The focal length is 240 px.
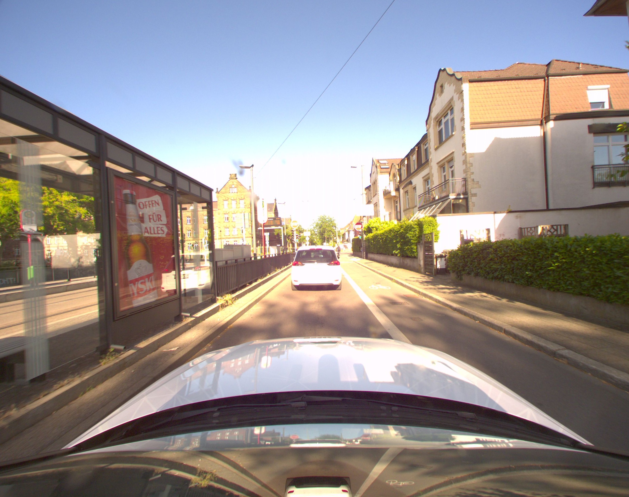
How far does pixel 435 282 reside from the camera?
28.0 feet

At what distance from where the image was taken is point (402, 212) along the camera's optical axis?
93.0 feet

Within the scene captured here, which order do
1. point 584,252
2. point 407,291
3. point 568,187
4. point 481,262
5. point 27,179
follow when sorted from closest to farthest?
1. point 27,179
2. point 584,252
3. point 481,262
4. point 407,291
5. point 568,187

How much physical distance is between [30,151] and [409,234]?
1208cm

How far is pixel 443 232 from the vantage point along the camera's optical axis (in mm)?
11202

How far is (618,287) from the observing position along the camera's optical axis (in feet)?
12.1

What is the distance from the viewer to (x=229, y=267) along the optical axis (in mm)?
6516

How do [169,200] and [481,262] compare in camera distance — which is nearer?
[169,200]

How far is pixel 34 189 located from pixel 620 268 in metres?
7.41

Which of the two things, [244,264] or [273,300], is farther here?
[244,264]

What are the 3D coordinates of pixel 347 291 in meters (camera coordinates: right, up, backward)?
(1.02, -1.54, -8.32)

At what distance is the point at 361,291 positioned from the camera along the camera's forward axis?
26.9 ft

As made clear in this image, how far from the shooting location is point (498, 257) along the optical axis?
615cm

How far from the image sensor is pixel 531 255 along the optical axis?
202 inches

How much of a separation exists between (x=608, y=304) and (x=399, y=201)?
26.4m

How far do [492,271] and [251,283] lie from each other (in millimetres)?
7455

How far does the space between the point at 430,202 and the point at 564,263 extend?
45.8 ft

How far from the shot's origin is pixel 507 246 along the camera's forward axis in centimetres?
585

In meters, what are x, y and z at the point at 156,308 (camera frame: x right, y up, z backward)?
(-2.48, -0.92, -3.59)

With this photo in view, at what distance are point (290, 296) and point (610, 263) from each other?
687 centimetres

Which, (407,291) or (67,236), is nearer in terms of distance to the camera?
(407,291)

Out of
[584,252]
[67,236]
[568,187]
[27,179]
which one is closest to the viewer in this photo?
[27,179]

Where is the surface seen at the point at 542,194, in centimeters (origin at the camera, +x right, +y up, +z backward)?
(1385, 324, -1460)
